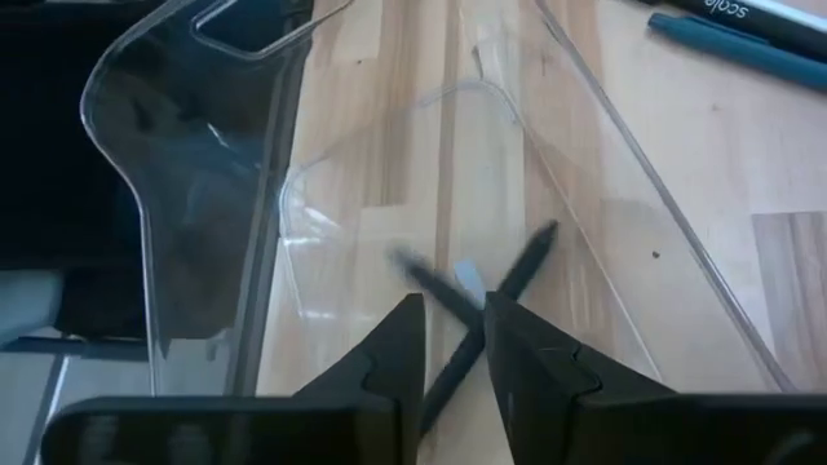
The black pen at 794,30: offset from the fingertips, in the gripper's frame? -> right: 14.9 centimeters / up: 7.4 centimeters / forward: 9.9 centimeters
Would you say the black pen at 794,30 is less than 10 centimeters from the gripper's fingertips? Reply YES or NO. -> NO
